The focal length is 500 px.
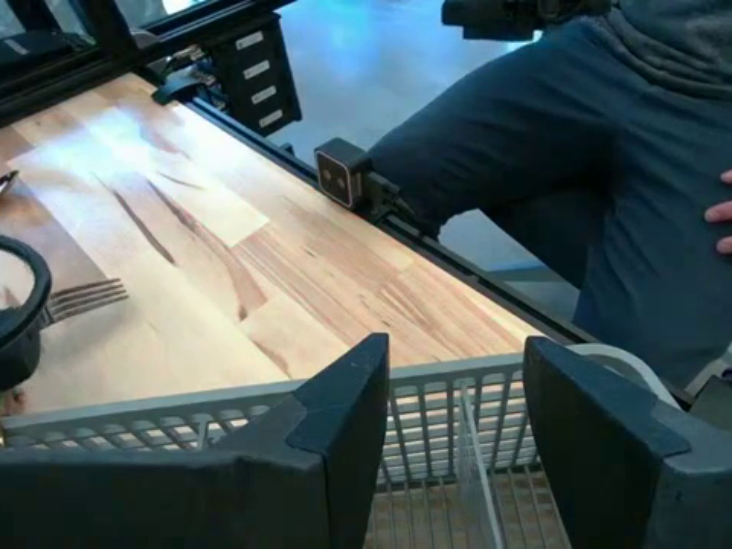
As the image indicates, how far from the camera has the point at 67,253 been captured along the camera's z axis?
47.5 cm

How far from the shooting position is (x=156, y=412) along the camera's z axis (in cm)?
20.5

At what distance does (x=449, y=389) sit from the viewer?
0.20 m

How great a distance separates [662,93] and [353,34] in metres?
2.08

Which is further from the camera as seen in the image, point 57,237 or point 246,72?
point 246,72

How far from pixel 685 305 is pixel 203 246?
0.51 m

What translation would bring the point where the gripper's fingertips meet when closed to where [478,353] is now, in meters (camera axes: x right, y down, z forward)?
(0.061, 0.036, 0.241)

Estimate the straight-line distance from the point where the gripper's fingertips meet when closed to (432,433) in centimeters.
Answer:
13.9

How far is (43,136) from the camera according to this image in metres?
0.62

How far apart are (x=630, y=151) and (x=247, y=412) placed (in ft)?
2.00

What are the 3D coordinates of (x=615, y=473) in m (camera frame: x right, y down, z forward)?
(0.034, 0.027, 0.064)

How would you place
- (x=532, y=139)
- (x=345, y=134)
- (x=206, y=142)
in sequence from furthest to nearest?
(x=345, y=134) > (x=532, y=139) > (x=206, y=142)

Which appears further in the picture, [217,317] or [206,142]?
[206,142]

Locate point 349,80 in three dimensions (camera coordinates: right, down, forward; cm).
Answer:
(-6.4, -82.6, 211.6)

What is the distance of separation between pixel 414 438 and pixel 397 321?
147 millimetres

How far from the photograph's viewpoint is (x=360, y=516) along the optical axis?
78 millimetres

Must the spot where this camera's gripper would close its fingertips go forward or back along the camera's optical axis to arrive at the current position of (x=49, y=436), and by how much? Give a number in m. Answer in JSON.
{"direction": "forward", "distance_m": 0.110}

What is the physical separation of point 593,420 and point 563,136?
2.207 ft

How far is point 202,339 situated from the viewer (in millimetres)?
389

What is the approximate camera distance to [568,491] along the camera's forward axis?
0.08 meters

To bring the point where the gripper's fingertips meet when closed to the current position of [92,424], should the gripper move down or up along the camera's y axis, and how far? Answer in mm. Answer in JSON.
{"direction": "down", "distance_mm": 42}

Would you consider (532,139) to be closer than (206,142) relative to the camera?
No

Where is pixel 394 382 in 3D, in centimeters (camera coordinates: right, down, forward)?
(1.2, 4.3, 19.8)

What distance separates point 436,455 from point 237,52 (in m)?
0.74

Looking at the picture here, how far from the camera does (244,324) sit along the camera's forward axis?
394 mm

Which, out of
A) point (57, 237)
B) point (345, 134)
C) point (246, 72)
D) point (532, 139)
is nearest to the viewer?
point (57, 237)

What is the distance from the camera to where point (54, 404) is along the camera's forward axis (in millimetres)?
368
